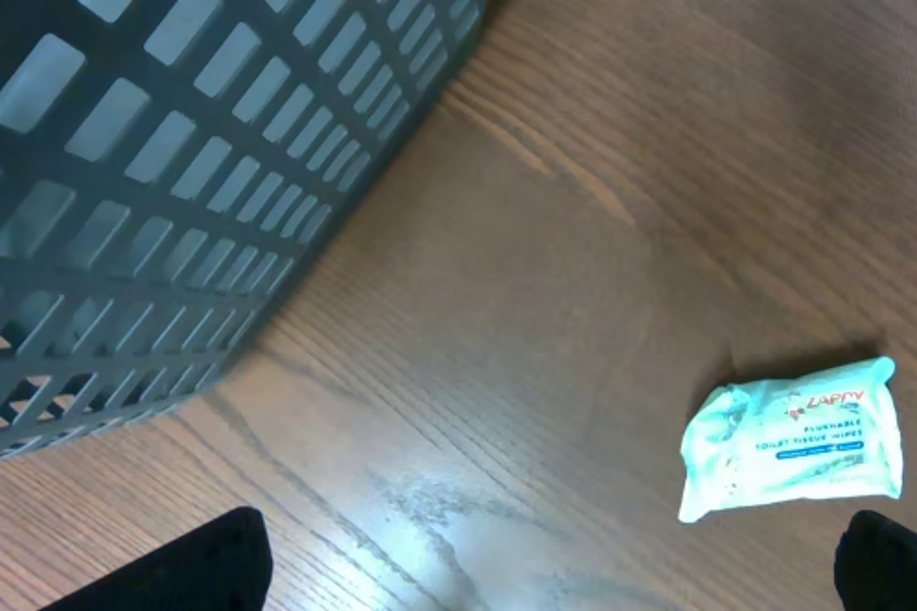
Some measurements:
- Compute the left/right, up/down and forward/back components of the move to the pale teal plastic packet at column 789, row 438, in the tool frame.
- right: 13.6 cm, down: 13.0 cm, forward: 20.6 cm
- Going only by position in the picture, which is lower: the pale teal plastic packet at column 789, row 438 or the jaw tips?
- the jaw tips
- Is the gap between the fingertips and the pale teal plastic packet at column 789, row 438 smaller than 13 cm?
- nope
